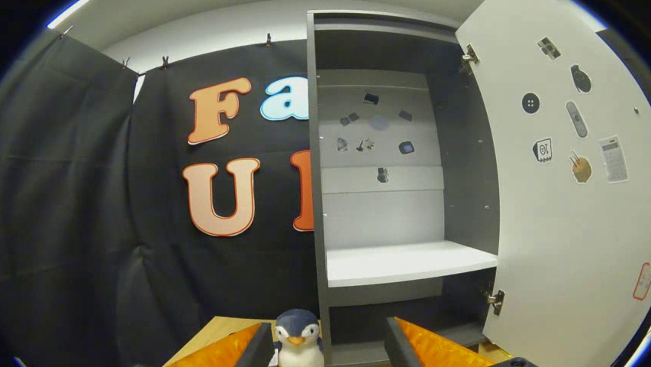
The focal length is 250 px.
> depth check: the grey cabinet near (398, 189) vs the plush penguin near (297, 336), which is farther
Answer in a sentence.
Comparing how far the grey cabinet near (398, 189) and the plush penguin near (297, 336) are from the camera, the farther is the grey cabinet.
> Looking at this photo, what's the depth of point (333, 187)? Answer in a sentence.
The distance from the camera to point (333, 187) comes out to 69.3 cm.
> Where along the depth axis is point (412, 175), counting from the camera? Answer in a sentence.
The camera sees point (412, 175) at a depth of 69.4 cm.
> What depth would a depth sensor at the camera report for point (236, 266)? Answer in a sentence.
Point (236, 266) sits 84.2 cm from the camera.
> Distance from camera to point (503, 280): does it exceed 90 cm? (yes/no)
No
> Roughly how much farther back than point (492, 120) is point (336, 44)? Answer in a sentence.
Compared with point (492, 120), point (336, 44) is farther from the lens by 11.9 cm.
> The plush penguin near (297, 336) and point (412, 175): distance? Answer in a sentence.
Measured point to point, the plush penguin near (297, 336) and point (412, 175) are 57.1 cm apart.
